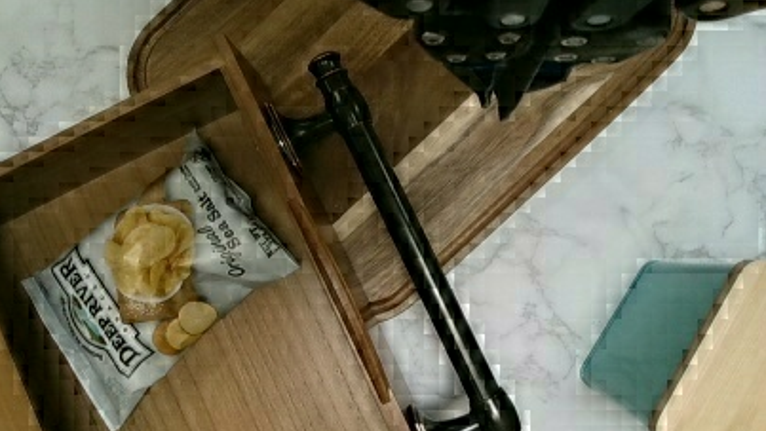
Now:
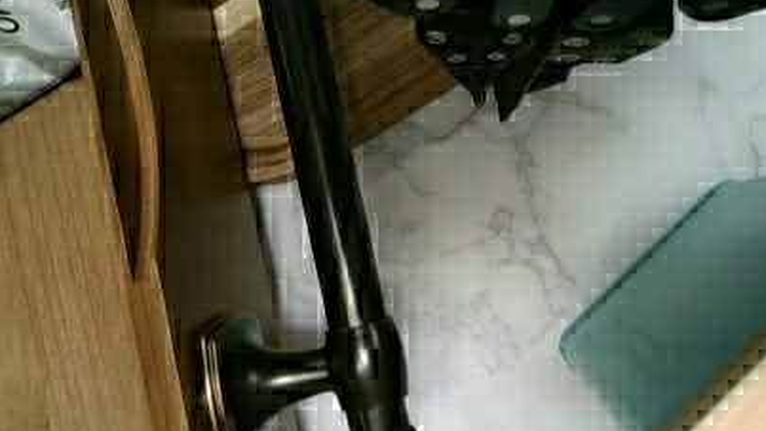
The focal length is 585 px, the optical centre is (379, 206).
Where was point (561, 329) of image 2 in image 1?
[579, 366]
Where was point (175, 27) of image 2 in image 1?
[337, 252]
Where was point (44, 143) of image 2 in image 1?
[249, 329]
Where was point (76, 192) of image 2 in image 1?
[277, 355]
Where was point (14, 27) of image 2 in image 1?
[241, 272]
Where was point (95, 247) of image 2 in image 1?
[297, 386]
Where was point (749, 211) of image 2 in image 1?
[664, 287]
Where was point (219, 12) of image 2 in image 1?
[336, 224]
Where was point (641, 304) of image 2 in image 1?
[622, 345]
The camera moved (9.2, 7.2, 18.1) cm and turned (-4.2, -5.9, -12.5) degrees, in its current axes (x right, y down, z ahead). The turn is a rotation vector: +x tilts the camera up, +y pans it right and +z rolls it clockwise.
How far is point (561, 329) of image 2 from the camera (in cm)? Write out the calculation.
Same point in image 1: (579, 366)
Lens distortion: small
Corrected for the turn = (579, 366) rotated by (4.2, 5.9, 12.5) degrees = (607, 373)
Disparity in x = 607 - 561 = 46 px
Pixels from centre = 607 - 379 = 228 px
Depth = (focal length * move right - pixels from centre * move ahead) / disparity = (585 * 9.2 - 228 * 18.1) / 46 = (5382 - 4126.8) / 46 = 1255.2 / 46 = 27.3 cm
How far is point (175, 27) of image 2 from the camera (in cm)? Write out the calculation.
Same point in image 1: (337, 252)
Lens distortion: small
Corrected for the turn = (337, 252) rotated by (4.2, 5.9, 12.5) degrees = (393, 206)
Disparity in x = 393 - 175 = 218 px
Pixels from centre = 393 - 379 = 14 px
Depth = (focal length * move right - pixels from centre * move ahead) / disparity = (585 * 9.2 - 14 * 18.1) / 218 = (5382 - 253.4) / 218 = 5128.6 / 218 = 23.5 cm
